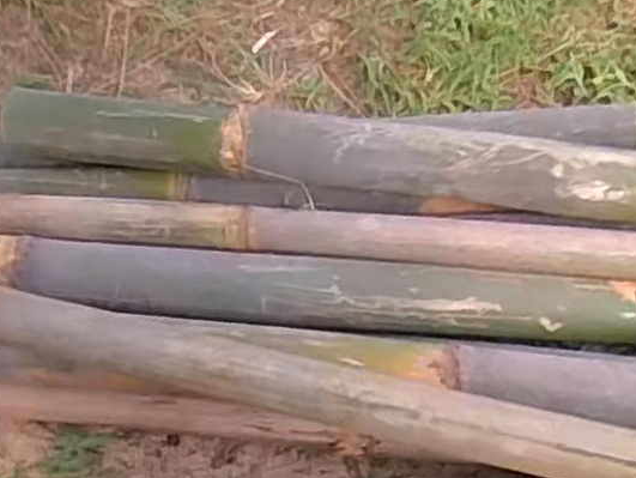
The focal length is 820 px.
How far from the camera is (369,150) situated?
0.70 metres

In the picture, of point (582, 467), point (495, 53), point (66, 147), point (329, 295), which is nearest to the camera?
point (582, 467)

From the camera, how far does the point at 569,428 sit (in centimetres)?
52.1

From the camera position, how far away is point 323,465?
0.69 metres

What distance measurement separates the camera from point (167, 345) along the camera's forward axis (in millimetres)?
552

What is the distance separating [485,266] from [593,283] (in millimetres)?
92

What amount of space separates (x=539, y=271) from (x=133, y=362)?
0.34 m

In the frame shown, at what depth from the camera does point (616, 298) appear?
67.6 centimetres

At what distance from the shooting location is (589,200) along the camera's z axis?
67.1 cm

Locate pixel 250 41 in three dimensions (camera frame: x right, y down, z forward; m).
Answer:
(-0.073, -0.215, 0.909)

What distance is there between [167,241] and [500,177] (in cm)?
28.5

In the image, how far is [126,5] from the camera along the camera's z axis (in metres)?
0.93

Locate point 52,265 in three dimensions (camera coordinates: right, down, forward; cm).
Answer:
(-21.8, 2.2, 67.1)

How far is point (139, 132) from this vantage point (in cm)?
72.2

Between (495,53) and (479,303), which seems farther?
(495,53)

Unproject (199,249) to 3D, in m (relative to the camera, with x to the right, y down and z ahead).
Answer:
(-0.100, 0.009, 0.688)

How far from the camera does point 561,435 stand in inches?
20.32

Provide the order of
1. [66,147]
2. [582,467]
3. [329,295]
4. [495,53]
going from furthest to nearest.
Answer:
1. [495,53]
2. [66,147]
3. [329,295]
4. [582,467]

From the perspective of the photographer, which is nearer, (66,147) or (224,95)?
(66,147)

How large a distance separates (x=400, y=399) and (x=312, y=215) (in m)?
0.21

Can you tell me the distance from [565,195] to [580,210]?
1.8 centimetres

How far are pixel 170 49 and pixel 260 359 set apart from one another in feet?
1.58

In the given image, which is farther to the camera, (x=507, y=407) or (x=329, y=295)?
(x=329, y=295)
